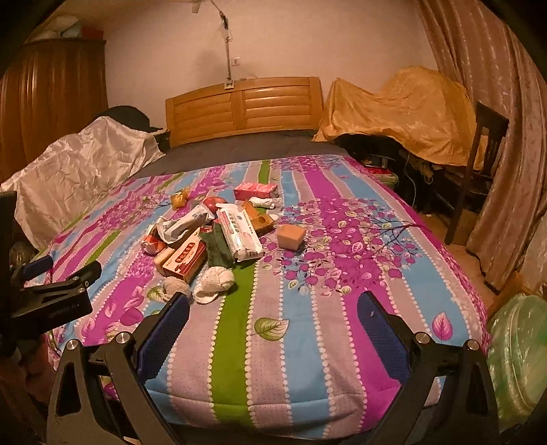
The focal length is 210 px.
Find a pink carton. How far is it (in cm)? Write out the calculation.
Pixel: (245, 190)
Edges: (233, 192), (277, 188)
Apparent span = sqrt((277 - 233)^2 + (192 - 188)^2) = 44 px
Real span: about 13.9 cm
Distance from the camera = focal length * real span / apparent span = 210 * 13.9 / 44 = 66.3 cm
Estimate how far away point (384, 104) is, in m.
1.256
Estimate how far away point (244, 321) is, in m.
0.278
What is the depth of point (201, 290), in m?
0.323
